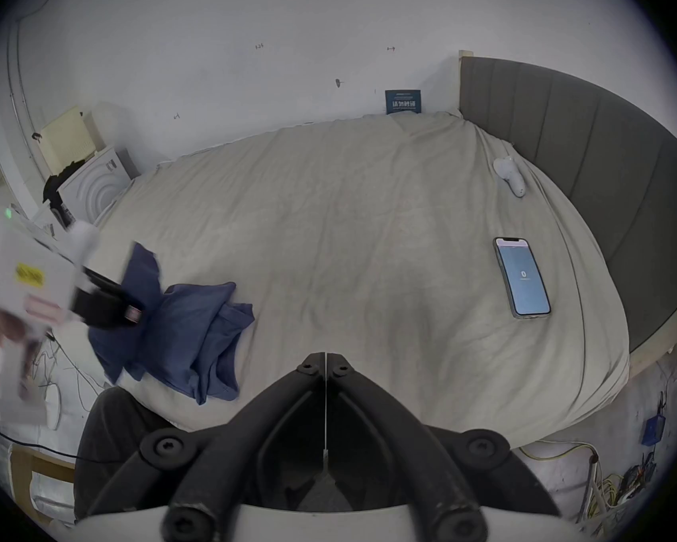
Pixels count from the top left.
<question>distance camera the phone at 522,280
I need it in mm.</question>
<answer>approximately 270 millimetres</answer>
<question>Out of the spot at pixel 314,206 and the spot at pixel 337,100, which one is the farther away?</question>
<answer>the spot at pixel 337,100</answer>
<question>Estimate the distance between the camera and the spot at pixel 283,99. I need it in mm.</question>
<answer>approximately 896 millimetres</answer>
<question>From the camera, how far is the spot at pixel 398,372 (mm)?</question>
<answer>approximately 240 millimetres</answer>
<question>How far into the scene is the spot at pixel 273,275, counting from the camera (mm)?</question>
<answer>approximately 351 millimetres</answer>
